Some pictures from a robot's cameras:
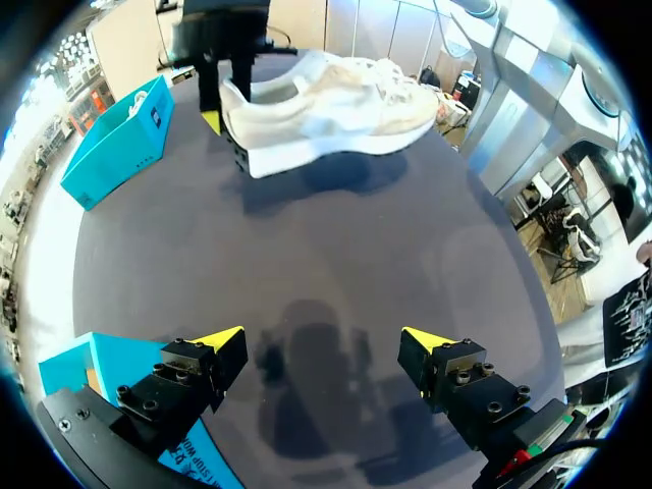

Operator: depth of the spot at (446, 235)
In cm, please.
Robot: approximately 30.6 cm
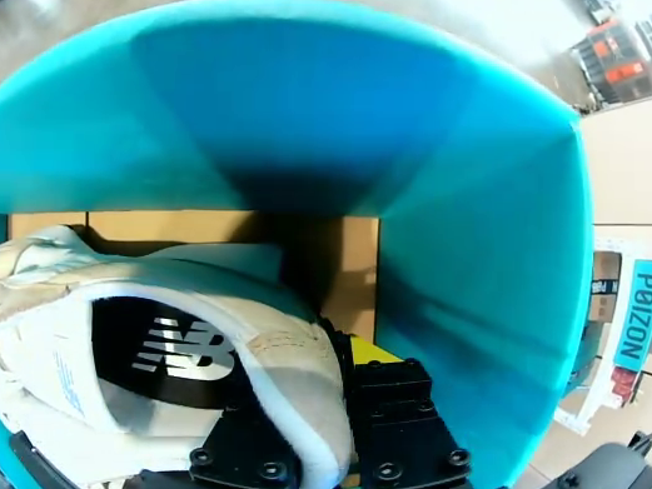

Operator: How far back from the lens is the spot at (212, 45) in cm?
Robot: approximately 2.9 cm
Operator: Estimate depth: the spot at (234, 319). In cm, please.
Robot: approximately 7.3 cm
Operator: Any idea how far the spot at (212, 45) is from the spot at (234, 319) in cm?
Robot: approximately 6.9 cm
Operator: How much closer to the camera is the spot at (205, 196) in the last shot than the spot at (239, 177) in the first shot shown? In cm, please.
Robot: 21.5 cm
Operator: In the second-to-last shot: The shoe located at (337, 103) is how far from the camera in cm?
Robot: approximately 17.8 cm
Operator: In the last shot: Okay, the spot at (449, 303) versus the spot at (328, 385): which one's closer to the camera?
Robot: the spot at (328, 385)
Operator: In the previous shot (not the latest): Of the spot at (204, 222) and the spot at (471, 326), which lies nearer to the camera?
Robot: the spot at (471, 326)
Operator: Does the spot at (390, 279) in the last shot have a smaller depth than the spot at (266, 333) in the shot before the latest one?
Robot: yep
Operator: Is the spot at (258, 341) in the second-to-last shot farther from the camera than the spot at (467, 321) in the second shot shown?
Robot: yep
